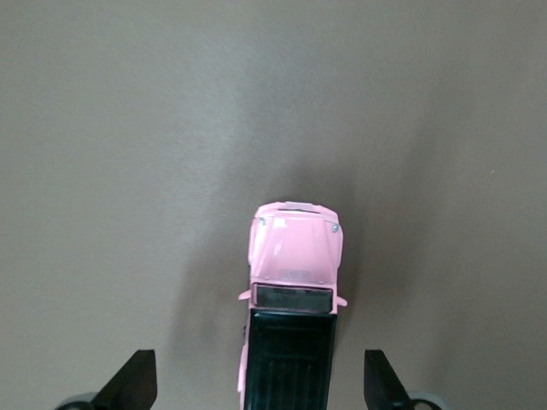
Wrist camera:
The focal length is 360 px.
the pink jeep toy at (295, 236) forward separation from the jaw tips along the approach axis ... 2.1 cm
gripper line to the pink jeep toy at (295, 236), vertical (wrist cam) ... Up 5.4 cm
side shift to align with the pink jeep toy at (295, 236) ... Right 1.6 cm
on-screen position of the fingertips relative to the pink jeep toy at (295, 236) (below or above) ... Below
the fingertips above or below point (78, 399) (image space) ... Above
